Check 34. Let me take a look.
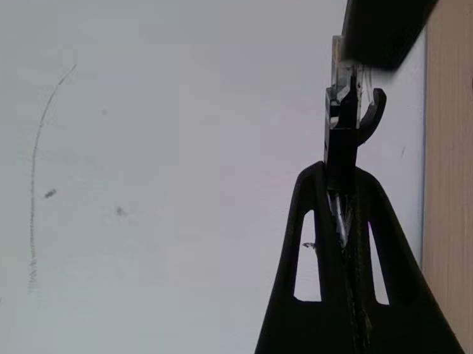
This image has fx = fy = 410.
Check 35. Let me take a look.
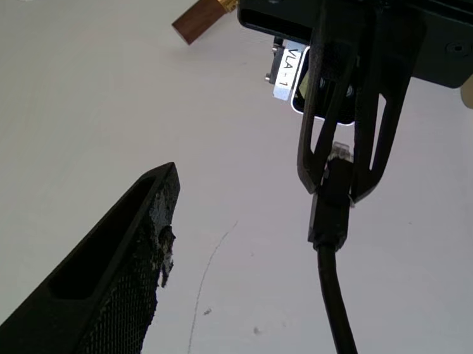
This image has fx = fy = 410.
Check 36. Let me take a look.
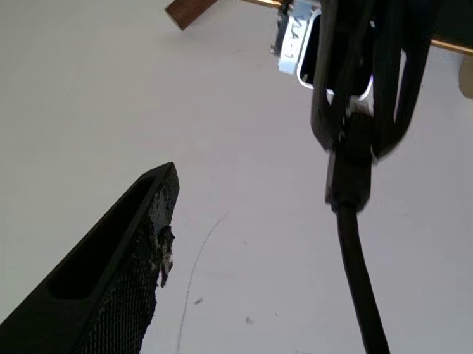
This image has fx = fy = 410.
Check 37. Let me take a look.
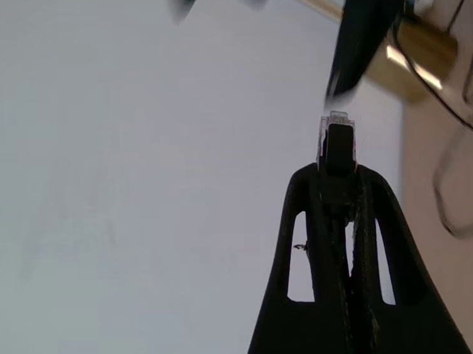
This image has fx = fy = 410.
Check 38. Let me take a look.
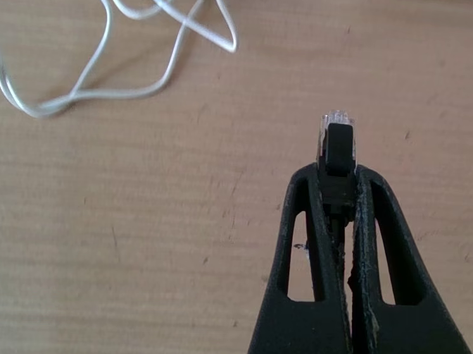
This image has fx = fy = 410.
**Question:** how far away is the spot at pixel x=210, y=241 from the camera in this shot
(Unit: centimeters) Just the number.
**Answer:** 23.1

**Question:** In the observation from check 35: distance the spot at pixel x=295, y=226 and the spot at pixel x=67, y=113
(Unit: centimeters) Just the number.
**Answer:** 28.8

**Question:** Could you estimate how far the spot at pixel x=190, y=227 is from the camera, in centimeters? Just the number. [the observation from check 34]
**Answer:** 35.7

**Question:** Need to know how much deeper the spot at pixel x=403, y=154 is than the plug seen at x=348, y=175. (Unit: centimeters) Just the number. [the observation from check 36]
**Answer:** 37.0

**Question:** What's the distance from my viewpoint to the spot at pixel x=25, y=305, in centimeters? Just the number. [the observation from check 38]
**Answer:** 22.9

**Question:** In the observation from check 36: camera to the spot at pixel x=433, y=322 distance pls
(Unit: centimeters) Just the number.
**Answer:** 37.8

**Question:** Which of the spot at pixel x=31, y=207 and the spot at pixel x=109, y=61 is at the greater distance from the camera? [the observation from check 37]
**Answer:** spot at pixel x=109, y=61

